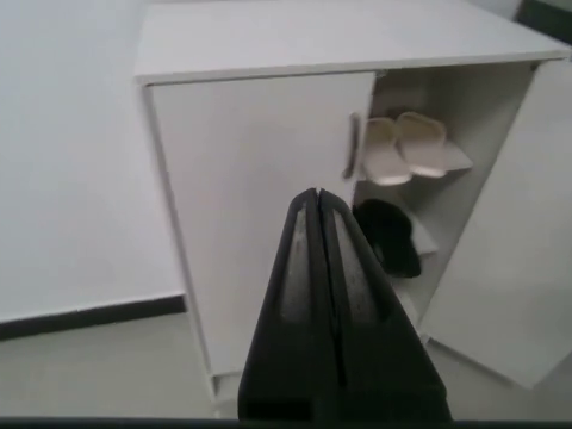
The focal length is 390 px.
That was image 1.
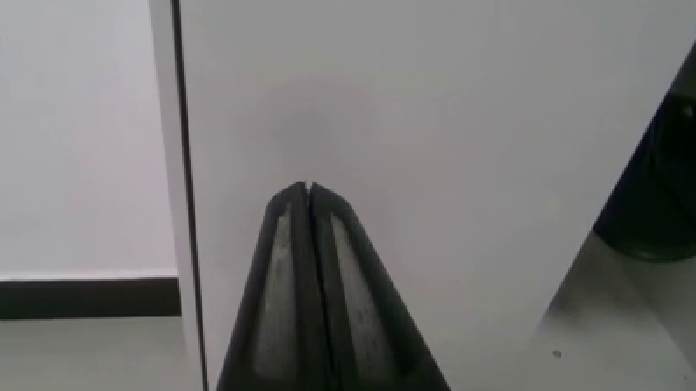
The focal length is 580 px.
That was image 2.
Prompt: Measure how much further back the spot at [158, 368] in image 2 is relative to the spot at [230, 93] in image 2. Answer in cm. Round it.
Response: 40 centimetres

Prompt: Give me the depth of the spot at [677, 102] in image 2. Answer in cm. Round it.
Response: 49 centimetres

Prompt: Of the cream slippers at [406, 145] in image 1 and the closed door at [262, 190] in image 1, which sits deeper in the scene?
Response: the cream slippers

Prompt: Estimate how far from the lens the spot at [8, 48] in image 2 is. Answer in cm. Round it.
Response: 46 centimetres

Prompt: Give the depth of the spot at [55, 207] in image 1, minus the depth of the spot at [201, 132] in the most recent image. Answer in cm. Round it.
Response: 48 centimetres

